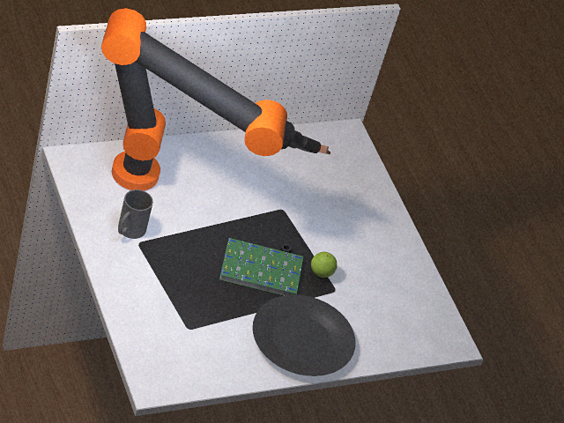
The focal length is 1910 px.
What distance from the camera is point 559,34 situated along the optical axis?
7.42m

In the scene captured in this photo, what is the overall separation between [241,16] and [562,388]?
1.83m

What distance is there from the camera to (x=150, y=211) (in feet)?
16.26

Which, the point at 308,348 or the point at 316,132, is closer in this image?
the point at 308,348

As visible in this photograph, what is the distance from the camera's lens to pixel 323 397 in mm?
5895

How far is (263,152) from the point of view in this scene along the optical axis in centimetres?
484.4

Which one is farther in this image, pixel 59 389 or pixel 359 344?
pixel 59 389

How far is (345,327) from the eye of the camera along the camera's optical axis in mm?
4913

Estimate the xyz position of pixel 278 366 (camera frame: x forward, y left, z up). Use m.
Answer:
(4.769, 0.008, -0.385)

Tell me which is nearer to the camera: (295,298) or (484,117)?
(295,298)

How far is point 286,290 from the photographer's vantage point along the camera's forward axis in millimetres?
4955

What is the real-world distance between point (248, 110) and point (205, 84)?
12.5 cm

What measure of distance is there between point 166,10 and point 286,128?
226.4 cm

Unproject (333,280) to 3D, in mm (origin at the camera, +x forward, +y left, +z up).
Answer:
(5045, -136, -182)

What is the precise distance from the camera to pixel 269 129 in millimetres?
4785

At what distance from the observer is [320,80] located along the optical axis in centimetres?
533.6

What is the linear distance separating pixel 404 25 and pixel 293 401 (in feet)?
6.39
